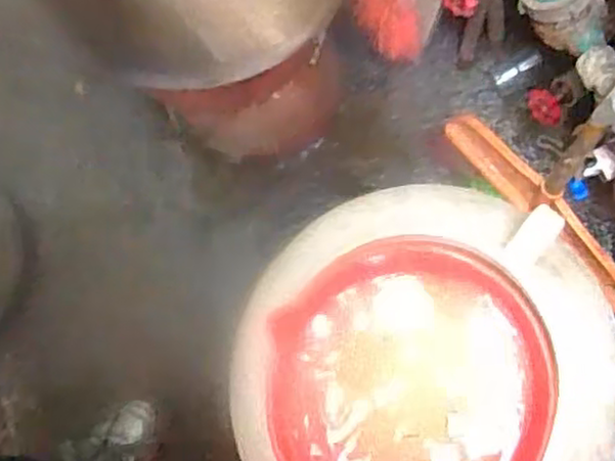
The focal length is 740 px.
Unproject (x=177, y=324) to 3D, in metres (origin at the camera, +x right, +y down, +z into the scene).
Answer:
(-0.189, 0.141, 1.165)

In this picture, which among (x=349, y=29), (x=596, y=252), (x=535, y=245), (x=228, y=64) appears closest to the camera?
(x=535, y=245)

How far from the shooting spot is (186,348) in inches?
45.37

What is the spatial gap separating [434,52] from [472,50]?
0.063m

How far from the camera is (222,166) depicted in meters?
1.173

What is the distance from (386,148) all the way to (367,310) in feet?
1.905

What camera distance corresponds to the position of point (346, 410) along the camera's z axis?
0.535m

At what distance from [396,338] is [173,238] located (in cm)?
69.8

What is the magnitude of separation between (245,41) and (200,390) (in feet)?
2.029

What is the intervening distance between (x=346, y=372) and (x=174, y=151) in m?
0.710

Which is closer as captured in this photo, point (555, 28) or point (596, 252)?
point (555, 28)

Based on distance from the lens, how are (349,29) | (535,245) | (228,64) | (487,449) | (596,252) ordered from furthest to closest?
1. (349,29)
2. (596,252)
3. (228,64)
4. (535,245)
5. (487,449)

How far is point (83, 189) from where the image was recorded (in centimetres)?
117.8

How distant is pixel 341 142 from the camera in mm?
1123

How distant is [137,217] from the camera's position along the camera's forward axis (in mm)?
1182

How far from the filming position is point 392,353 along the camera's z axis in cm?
53.6

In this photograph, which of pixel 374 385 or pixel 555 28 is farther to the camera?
pixel 555 28

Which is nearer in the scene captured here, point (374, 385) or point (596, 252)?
point (374, 385)

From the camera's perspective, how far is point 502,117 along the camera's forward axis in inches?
41.35

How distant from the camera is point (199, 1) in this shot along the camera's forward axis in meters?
0.606

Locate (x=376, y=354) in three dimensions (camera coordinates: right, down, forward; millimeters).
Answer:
(51, 90, 540)

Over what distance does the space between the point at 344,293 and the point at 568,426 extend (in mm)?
211

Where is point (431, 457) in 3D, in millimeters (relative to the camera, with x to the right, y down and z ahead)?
(87, 157, 508)
